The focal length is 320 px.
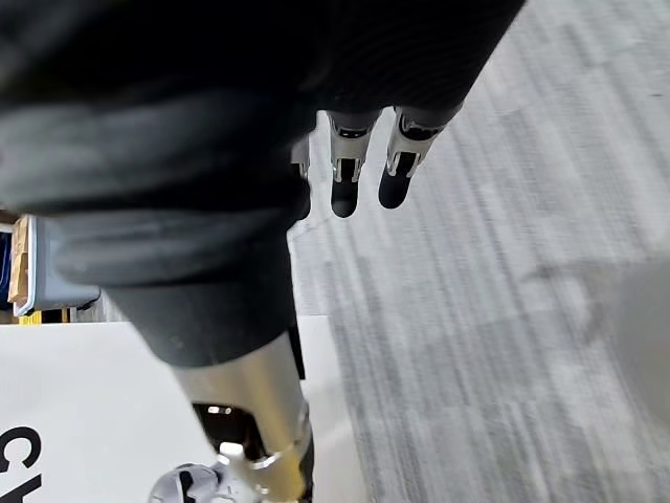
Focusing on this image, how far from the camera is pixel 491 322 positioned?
1.751ft

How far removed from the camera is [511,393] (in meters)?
0.51

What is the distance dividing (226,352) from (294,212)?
3.3cm

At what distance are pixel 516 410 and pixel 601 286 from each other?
228 millimetres

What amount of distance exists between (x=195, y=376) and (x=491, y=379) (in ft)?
1.91

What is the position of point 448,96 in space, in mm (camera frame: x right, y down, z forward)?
(29, -39, 73)

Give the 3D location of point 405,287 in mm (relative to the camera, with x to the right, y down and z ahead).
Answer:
(164, 49, 642)

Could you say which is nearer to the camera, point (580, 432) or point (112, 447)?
point (112, 447)

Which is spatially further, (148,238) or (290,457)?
(290,457)

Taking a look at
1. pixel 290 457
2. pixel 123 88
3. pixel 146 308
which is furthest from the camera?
pixel 290 457

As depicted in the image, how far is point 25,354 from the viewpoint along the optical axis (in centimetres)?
33.2

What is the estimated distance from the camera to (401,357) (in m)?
0.64

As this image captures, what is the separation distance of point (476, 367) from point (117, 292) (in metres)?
0.60

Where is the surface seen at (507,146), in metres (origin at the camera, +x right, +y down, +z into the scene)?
(0.306, -0.197, 0.529)

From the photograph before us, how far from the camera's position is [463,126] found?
1.896 ft

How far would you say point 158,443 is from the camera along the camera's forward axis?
39.4 centimetres

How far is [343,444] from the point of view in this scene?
63.7 centimetres

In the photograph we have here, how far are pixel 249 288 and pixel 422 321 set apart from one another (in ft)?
1.96

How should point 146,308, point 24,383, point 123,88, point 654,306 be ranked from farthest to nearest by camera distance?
point 654,306
point 24,383
point 146,308
point 123,88

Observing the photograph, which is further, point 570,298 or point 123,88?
point 570,298

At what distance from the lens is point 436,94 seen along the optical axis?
70 millimetres

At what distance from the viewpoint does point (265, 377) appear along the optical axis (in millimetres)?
74

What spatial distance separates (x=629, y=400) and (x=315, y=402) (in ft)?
1.59
